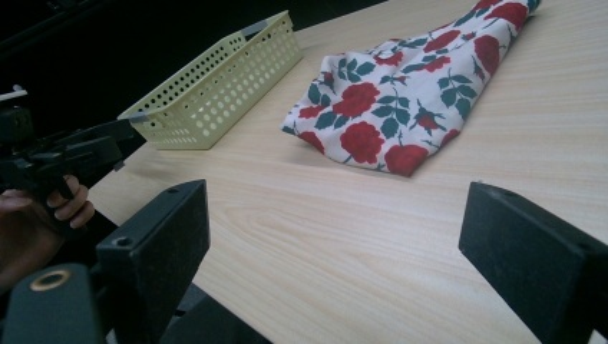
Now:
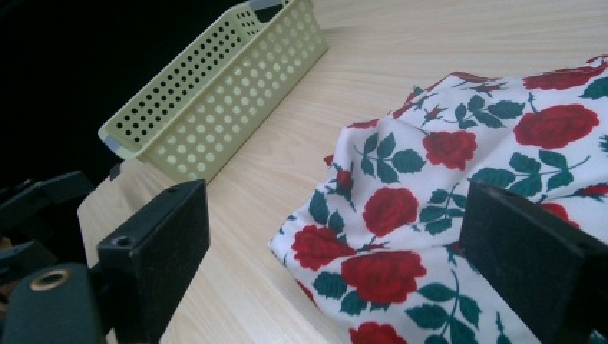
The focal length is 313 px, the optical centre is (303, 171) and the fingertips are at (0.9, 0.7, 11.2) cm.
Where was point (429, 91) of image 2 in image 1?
[375, 48]
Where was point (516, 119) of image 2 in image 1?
[424, 45]
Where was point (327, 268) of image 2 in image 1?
[324, 111]
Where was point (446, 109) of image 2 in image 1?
[386, 50]
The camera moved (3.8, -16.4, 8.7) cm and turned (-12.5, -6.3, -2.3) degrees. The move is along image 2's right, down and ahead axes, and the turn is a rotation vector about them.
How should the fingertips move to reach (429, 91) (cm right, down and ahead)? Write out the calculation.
Match in image 1: (375, 48)
Lens distortion: small
With the camera's turn undone = (375, 48) rotated by (12.5, 6.3, 2.3) degrees = (431, -42)
Disparity in y = -42 - 91 = -133 px
Pixels from centre = -42 - 171 = -213 px
Depth = (focal length * move down - pixels from centre * move ahead) / disparity = (313 * (-16.4) - (-213) * 8.7) / (-133) = (-5133.2 - (-1853.1)) / (-133) = -3280.1 / (-133) = 24.7 cm
Right of the camera = (x - centre x) * depth / focal length = (429 - 303) * 24.7 / 313 = 9.9 cm
Down from the camera = (y - centre y) * depth / focal length = (91 - 171) * 24.7 / 313 = -6.3 cm
Offset = (right, down, depth) - fingertips = (9.9, -6.3, 24.7) - (0.9, 0.7, 11.2) = (9.0, -7.0, 13.5) cm
Would closing now pinch that exact spot? no
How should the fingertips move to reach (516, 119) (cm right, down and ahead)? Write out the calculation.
Match in image 1: (424, 45)
Lens distortion: small
With the camera's turn undone = (424, 45) rotated by (12.5, 6.3, 2.3) degrees = (492, -47)
Disparity in y = -47 - 119 = -166 px
Pixels from centre = -47 - 171 = -218 px
Depth = (focal length * move down - pixels from centre * move ahead) / disparity = (313 * (-16.4) - (-218) * 8.7) / (-166) = (-5133.2 - (-1896.6)) / (-166) = -3236.6 / (-166) = 19.5 cm
Right of the camera = (x - centre x) * depth / focal length = (516 - 303) * 19.5 / 313 = 13.3 cm
Down from the camera = (y - centre y) * depth / focal length = (119 - 171) * 19.5 / 313 = -3.2 cm
Offset = (right, down, depth) - fingertips = (13.3, -3.2, 19.5) - (0.9, 0.7, 11.2) = (12.4, -3.9, 8.3) cm
Would closing now pinch that exact spot? no
